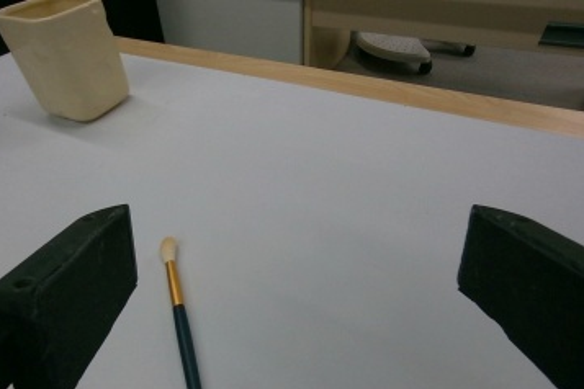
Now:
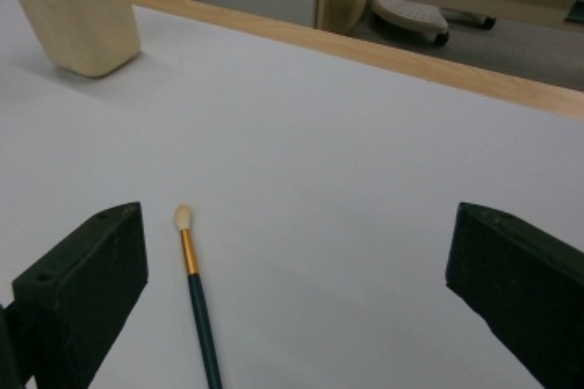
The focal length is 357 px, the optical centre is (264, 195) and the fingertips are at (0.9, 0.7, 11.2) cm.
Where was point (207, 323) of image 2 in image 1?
[192, 352]
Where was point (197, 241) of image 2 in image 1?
[182, 272]
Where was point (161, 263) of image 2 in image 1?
[145, 297]
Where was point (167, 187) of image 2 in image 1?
[153, 220]
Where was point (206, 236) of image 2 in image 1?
[193, 267]
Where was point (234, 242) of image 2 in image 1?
[220, 271]
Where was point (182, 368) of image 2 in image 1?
out of view
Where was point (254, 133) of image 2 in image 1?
[240, 165]
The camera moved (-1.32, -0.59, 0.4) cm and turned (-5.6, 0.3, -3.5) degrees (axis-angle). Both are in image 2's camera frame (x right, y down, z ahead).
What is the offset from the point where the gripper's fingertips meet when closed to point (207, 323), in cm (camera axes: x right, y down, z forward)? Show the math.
Match in image 1: (192, 352)
Lens distortion: small
Corrected for the turn = (192, 352) rotated by (5.6, -0.3, 3.5) degrees = (185, 308)
Disparity in x = 185 - 207 = -22 px
Pixels from centre = 185 - 264 = -79 px
Depth = (focal length * move right - pixels from centre * move ahead) / disparity = (357 * (-1.32) - (-79) * 0.4) / (-22) = (-471.24 - (-31.6)) / (-22) = -439.64 / (-22) = 20.0 cm
Right of the camera = (x - centre x) * depth / focal length = (207 - 264) * 20.0 / 357 = -3.2 cm
Down from the camera = (y - centre y) * depth / focal length = (323 - 195) * 20.0 / 357 = 7.2 cm
Offset = (right, down, depth) - fingertips = (-3.2, 7.2, 20.0) - (0.9, 0.7, 11.2) = (-4.1, 6.5, 8.8) cm
Between the fingers? no
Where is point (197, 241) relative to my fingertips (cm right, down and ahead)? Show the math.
Match in image 1: (182, 272)
Lens distortion: small
Corrected for the turn = (182, 272) rotated by (5.6, -0.3, 3.5) degrees = (178, 231)
Disparity in x = 178 - 197 = -19 px
Pixels from centre = 178 - 264 = -86 px
Depth = (focal length * move right - pixels from centre * move ahead) / disparity = (357 * (-1.32) - (-86) * 0.4) / (-19) = (-471.24 - (-34.4)) / (-19) = -436.84 / (-19) = 23.0 cm
Right of the camera = (x - centre x) * depth / focal length = (197 - 264) * 23.0 / 357 = -4.3 cm
Down from the camera = (y - centre y) * depth / focal length = (241 - 195) * 23.0 / 357 = 3.0 cm
Offset = (right, down, depth) - fingertips = (-4.3, 3.0, 23.0) - (0.9, 0.7, 11.2) = (-5.2, 2.3, 11.8) cm
Between the fingers? no
